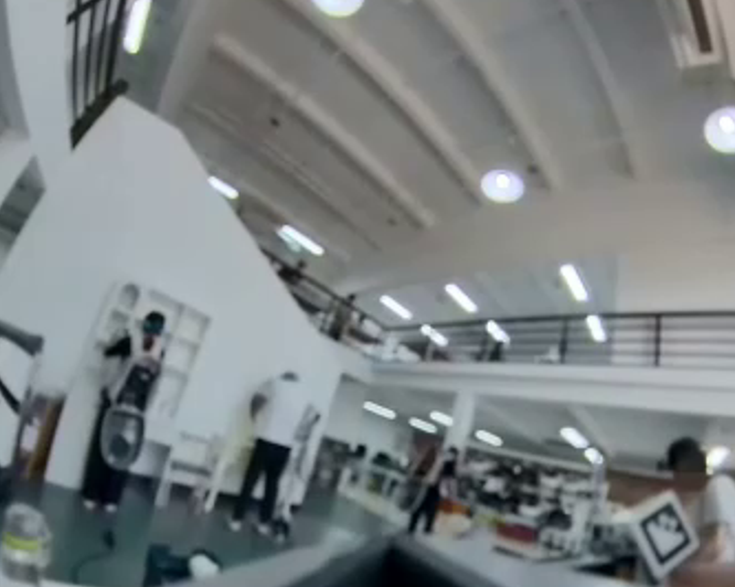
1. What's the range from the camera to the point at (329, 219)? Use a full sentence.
The distance from the camera to the point at (329, 219) is 8.50 meters.
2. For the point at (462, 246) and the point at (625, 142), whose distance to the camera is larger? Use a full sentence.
Seen from the camera, of the point at (462, 246) and the point at (625, 142) the further one is the point at (462, 246).
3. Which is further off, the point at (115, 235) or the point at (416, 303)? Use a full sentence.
From the camera's viewpoint, the farther of the point at (115, 235) and the point at (416, 303) is the point at (416, 303).
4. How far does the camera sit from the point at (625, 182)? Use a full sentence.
The point at (625, 182) has a depth from the camera of 4.53 meters.
